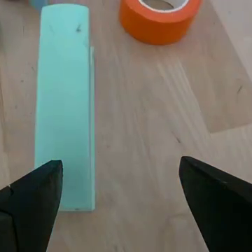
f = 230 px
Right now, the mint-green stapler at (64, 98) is 4.4 cm from the gripper tips.
